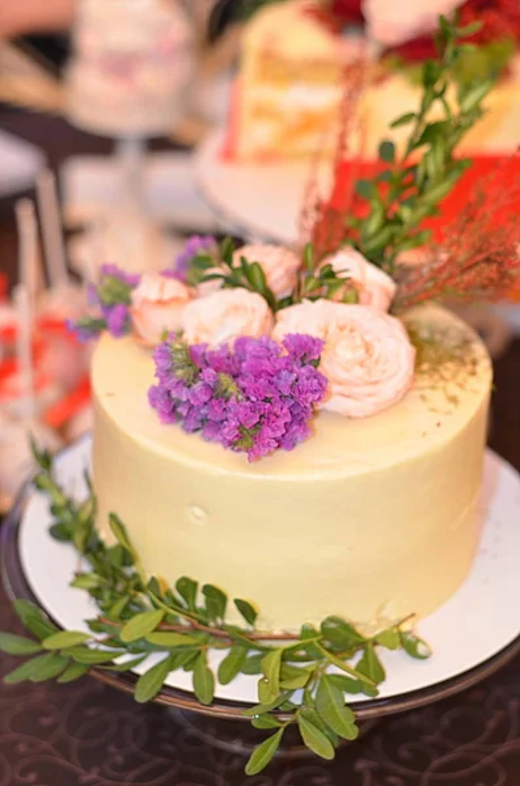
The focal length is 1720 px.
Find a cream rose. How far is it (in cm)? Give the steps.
Location: (355, 354)
Edge pixels: (300, 303), (402, 396)
Span in pixels = √((402 - 300)² + (396 - 303)²) = 138 px
Physical span ≈ 6.6 cm
Depth = focal length × physical span / span in pixels = 1720 × 6.6 / 138 = 82.3 cm
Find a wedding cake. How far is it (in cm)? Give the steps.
Location: (292, 439)
Edge pixels: (96, 356), (477, 522)
Span in pixels = √((477 - 96)² + (522 - 356)²) = 416 px
Physical span ≈ 20.2 cm
Depth = focal length × physical span / span in pixels = 1720 × 20.2 / 416 = 83.5 cm
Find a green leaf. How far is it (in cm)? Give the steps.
Location: (335, 709)
Edge pixels: (320, 680), (351, 739)
Span in pixels = √((351 - 320)² + (739 - 680)²) = 67 px
Physical span ≈ 3.1 cm
Depth = focal length × physical span / span in pixels = 1720 × 3.1 / 67 = 79.6 cm
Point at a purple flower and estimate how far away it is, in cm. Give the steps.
Location: (241, 392)
Edge pixels: (152, 388), (324, 394)
Span in pixels = √((324 - 152)² + (394 - 388)²) = 172 px
Physical span ≈ 8.0 cm
Depth = focal length × physical span / span in pixels = 1720 × 8.0 / 172 = 80.0 cm
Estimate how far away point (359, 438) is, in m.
0.83
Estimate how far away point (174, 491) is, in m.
0.83
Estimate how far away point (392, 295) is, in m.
0.89
